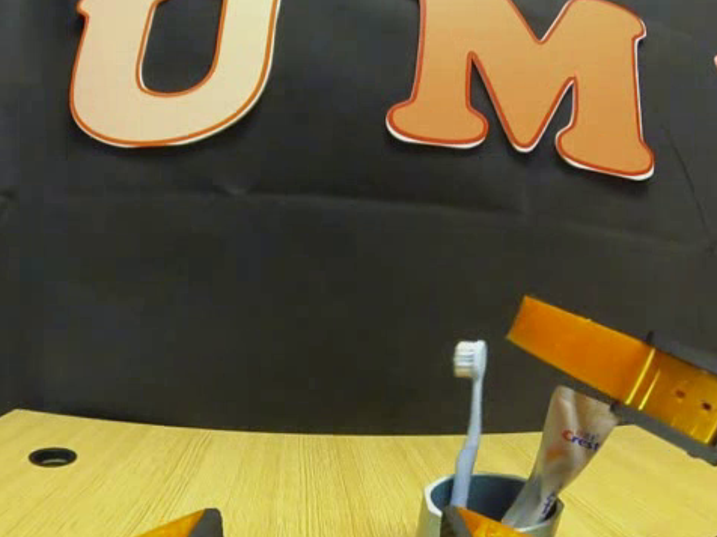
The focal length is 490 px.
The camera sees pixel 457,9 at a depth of 58.5 cm.
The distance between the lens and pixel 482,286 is 61.3 cm.
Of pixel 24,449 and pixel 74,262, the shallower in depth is pixel 24,449.
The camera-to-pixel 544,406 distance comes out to 62.8 cm.
